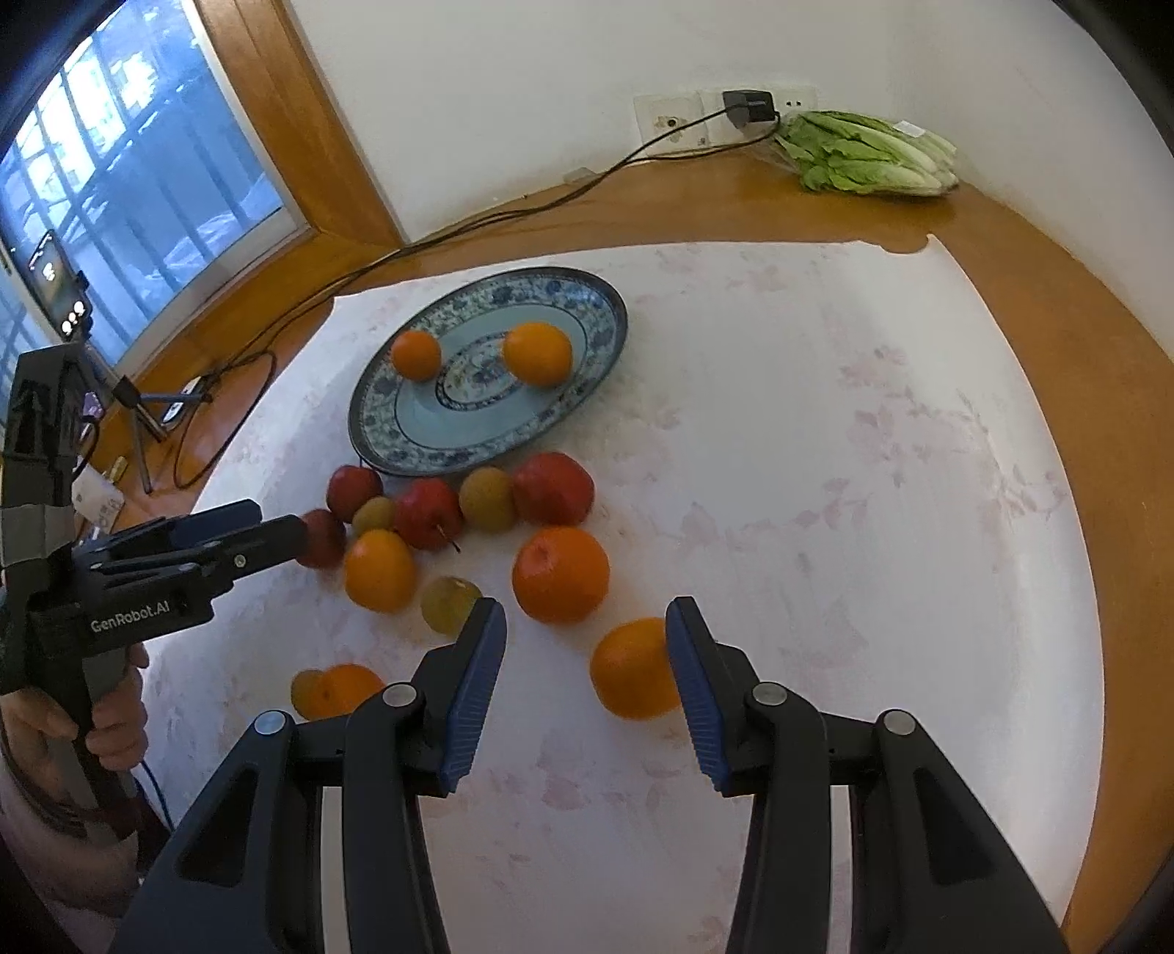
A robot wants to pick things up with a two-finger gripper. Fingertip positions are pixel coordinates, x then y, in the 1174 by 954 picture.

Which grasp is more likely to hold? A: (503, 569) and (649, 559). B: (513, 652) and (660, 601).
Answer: A

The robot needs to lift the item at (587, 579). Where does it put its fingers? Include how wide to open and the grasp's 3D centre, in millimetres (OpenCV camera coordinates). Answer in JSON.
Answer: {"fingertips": [[512, 636], [628, 540]], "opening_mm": 58, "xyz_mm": [-6, 36, 168]}

